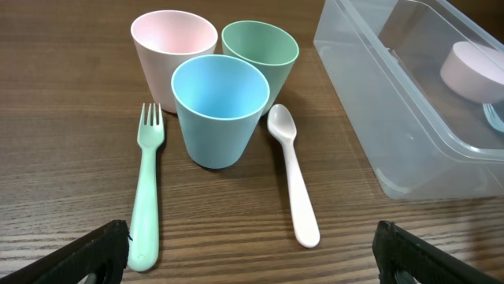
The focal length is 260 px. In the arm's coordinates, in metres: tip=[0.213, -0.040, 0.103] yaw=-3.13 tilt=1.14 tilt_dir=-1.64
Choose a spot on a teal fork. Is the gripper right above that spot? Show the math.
Teal fork: pixel (144, 228)
Going straight down, the gripper lands: below the picture
Offset right in the picture ~ -0.064 m
Offset up in the picture ~ 0.039 m
Picture right, in the arm's axes = (cos(yaw), sin(yaw)) = (cos(-3.13), sin(-3.13)) = (-1.000, -0.012)
Picture up, in the arm's axes = (-sin(yaw), cos(yaw)) = (0.012, -1.000)
Move = offset right * picture right + offset up * picture up = -0.064 * (-1.000, -0.012) + 0.039 * (0.012, -1.000) = (0.064, -0.038) m
New position = tip + move = (0.213, -0.040) + (0.064, -0.038) = (0.277, -0.078) m
Distance to move = sqrt(0.064**2 + (-0.038)**2) = 0.074 m
Lined up (within 0.02 m)? 0.074 >= 0.02, so no
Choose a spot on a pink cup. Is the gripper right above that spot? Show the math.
Pink cup: pixel (176, 36)
Going straight down, the gripper lands: below the picture
Offset right in the picture ~ -0.071 m
Offset up in the picture ~ 0.222 m
Picture right, in the arm's axes = (cos(yaw), sin(yaw)) = (cos(-3.13), sin(-3.13)) = (-1.000, -0.012)
Picture up, in the arm's axes = (-sin(yaw), cos(yaw)) = (0.012, -1.000)
Move = offset right * picture right + offset up * picture up = -0.071 * (-1.000, -0.012) + 0.222 * (0.012, -1.000) = (0.074, -0.221) m
New position = tip + move = (0.213, -0.040) + (0.074, -0.221) = (0.287, -0.261) m
Distance to move = sqrt(0.074**2 + (-0.221)**2) = 0.233 m
Lined up (within 0.02 m)? 0.233 >= 0.02, so no
